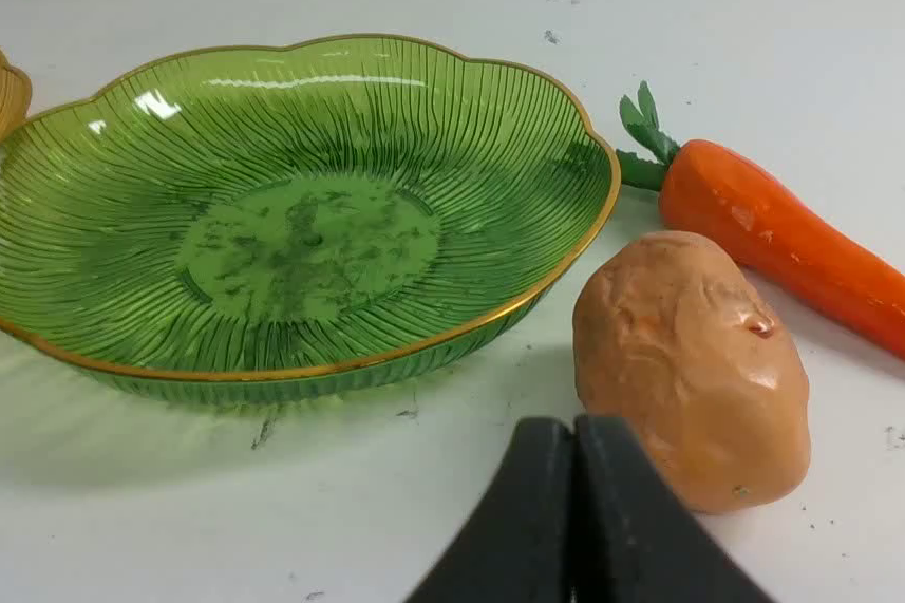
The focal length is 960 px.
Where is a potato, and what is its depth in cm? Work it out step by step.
Location: (682, 342)
Endpoints: (603, 265), (787, 492)
Apparent size = √((787 − 603)² + (492 − 265)²) = 292 px
True size ≈ 8.9 cm
Distance from the camera = focal length × true size ÷ apparent size = 960 × 8.9 ÷ 292 = 29.3 cm
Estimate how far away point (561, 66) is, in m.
0.569
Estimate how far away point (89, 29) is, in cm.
59.9
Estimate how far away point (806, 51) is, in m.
0.590
